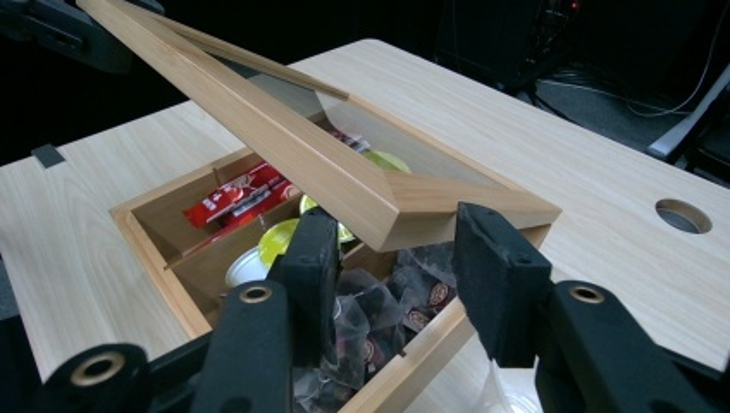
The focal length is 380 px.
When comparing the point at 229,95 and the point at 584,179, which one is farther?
the point at 584,179

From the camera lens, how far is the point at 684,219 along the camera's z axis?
0.39 meters

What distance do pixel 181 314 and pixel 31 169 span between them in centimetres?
34.7

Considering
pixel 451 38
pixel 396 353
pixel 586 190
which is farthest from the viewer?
pixel 451 38

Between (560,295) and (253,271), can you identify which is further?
(253,271)

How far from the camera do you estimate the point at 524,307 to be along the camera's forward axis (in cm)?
7.0

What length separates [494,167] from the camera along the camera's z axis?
0.43m

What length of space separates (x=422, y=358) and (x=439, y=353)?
3.9 cm

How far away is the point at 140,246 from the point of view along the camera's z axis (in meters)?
0.25

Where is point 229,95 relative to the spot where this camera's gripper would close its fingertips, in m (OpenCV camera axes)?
(-0.052, -0.042, 0.007)

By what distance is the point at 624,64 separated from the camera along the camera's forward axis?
1.61 m

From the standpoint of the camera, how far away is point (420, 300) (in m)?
0.26

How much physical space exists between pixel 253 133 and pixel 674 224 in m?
0.45

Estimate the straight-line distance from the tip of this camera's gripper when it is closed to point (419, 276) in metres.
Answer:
0.16

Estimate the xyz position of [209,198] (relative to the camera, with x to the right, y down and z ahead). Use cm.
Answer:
(-11.5, -0.5, 27.8)

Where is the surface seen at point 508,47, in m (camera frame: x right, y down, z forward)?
(0.627, -0.690, 1.618)

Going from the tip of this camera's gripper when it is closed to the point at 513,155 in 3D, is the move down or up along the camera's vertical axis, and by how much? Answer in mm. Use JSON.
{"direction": "up", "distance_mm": 67}

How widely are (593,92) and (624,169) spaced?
1763 millimetres

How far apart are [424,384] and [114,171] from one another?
0.39 m

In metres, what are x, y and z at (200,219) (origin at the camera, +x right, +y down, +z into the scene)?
(-0.117, 0.010, 0.267)

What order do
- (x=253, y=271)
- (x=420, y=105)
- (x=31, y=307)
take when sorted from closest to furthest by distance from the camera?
1. (x=253, y=271)
2. (x=31, y=307)
3. (x=420, y=105)

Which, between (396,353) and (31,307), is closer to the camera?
(396,353)

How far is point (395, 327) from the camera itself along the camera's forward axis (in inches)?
8.62

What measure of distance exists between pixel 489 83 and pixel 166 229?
1.75 metres

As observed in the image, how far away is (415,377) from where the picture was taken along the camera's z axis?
0.721ft

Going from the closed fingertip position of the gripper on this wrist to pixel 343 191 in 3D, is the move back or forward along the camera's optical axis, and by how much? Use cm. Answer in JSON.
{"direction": "back", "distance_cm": 2.7}

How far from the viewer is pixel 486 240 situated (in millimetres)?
75
